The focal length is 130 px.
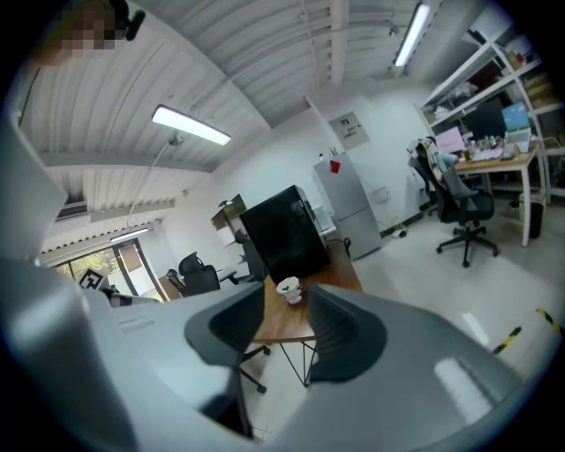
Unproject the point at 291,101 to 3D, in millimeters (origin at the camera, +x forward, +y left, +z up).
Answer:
(1915, -143, 2156)

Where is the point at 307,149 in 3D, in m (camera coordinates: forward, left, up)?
(2.178, -0.423, 1.262)

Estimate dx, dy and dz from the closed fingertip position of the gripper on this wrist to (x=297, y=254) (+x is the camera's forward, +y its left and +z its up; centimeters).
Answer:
(59.8, -7.9, -13.1)

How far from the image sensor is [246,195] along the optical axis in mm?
2651

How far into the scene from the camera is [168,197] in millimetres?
3028

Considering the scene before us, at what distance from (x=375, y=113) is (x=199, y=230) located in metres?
4.601

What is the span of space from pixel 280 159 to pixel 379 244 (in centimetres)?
220.5

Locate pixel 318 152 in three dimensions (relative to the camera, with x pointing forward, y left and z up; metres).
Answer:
(2.134, -0.600, 1.194)

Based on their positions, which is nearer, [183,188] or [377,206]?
[377,206]

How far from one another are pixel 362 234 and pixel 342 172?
2.981 ft

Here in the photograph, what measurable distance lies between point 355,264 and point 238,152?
9.858 feet

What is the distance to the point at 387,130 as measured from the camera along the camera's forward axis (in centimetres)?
162.5

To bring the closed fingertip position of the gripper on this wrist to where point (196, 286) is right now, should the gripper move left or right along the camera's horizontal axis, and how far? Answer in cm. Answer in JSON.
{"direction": "left", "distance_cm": 75.3}

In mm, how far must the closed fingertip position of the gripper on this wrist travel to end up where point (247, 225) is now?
666

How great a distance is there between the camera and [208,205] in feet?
9.764

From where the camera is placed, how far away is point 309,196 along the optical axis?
2315 millimetres

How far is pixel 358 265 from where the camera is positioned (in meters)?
1.660

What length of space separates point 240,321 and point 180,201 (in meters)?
4.419

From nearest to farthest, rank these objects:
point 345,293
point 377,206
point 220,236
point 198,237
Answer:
point 345,293 → point 377,206 → point 220,236 → point 198,237

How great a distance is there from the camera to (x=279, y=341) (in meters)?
0.364

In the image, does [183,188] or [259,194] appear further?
[183,188]

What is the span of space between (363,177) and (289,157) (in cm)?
131.7

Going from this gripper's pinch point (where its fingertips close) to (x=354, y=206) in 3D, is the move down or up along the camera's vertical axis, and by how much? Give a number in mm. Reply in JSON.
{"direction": "up", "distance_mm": 252}

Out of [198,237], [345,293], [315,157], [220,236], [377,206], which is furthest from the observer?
[198,237]

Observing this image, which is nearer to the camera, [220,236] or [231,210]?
[231,210]

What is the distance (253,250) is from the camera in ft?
4.666

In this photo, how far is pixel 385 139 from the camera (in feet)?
5.470
